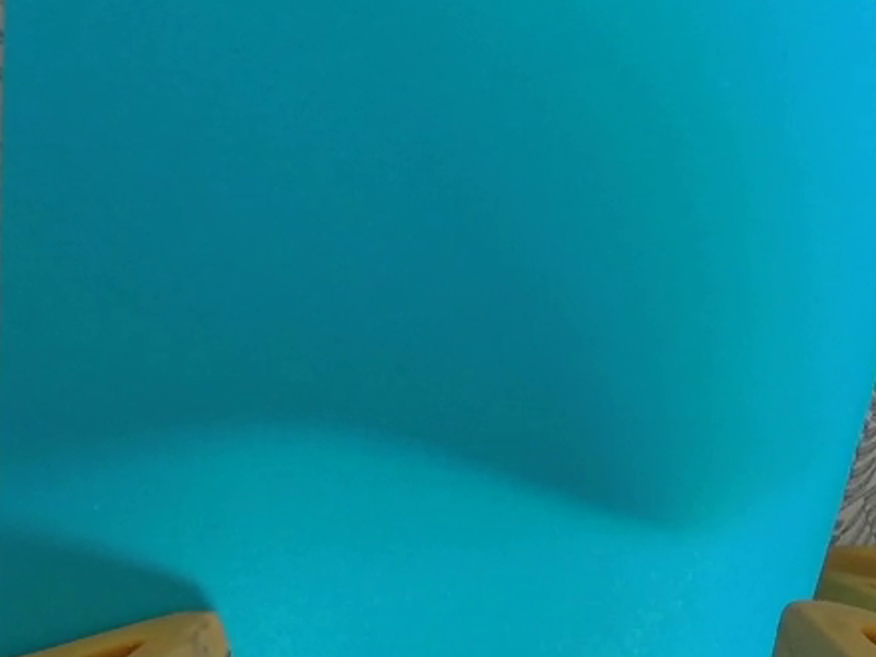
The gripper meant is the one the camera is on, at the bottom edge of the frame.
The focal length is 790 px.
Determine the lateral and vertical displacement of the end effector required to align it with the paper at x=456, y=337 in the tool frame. left: 0.005 m, up: 0.028 m
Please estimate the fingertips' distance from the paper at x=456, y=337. 0.039 m
